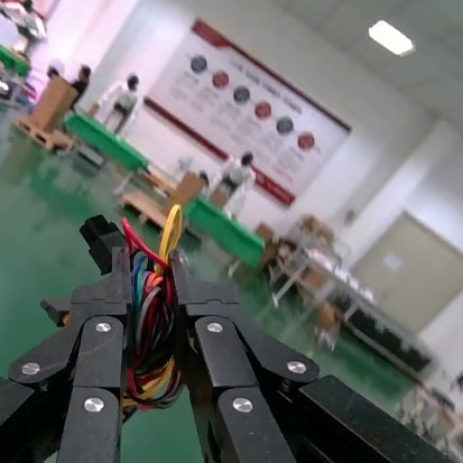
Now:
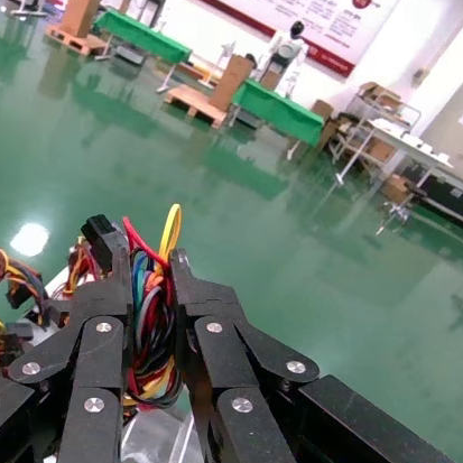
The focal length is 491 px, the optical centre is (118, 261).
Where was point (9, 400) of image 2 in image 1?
on the gripper
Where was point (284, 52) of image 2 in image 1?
[234, 176]
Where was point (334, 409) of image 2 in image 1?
on the gripper
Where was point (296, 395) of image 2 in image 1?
on the gripper
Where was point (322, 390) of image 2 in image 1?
on the gripper
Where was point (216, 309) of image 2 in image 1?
on the gripper
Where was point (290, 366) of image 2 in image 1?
on the gripper
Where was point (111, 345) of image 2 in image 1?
on the gripper
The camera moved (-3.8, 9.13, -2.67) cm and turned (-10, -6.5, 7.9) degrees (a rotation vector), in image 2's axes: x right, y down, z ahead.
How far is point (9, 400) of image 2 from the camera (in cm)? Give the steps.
Same point in image 1: it moves with the camera, so can't triangulate
Depth by eye ≈ 9.2 cm
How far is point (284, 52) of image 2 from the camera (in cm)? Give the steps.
Same point in image 1: (234, 176)
Lens distortion: small
Without the rotation = (234, 176) rotated by (10, 6.5, -7.9) degrees = (282, 59)
Shift in y = 59 − 52 = 7 px, too small to triangulate
Depth by eye ≈ 484.8 cm
